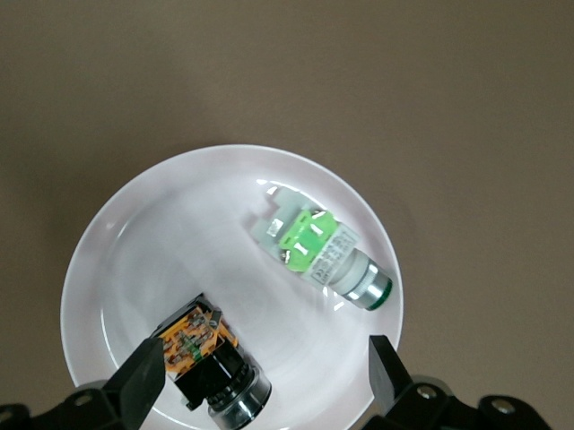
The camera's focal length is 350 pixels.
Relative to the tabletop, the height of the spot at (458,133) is 0.0 cm.
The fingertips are 4.5 cm off the tabletop.
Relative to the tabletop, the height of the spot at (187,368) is 2.8 cm.
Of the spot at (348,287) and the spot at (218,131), the spot at (348,287) is higher.
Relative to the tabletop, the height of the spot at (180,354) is 2.7 cm.
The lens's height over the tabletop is 20.5 cm.
